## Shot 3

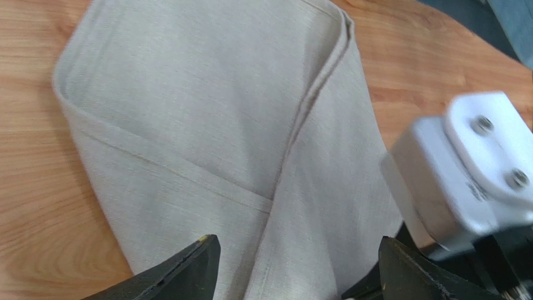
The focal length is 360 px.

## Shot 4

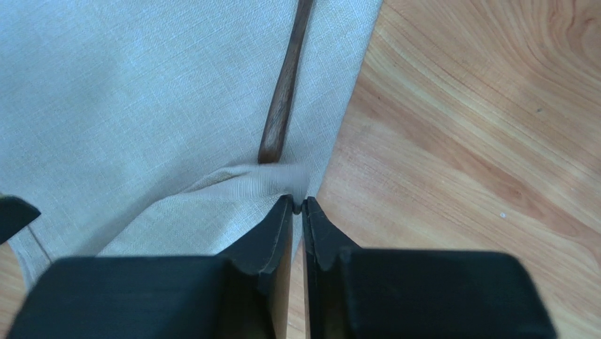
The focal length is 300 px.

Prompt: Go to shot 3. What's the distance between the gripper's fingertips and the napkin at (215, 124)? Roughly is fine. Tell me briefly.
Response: 0.12 metres in a straight line.

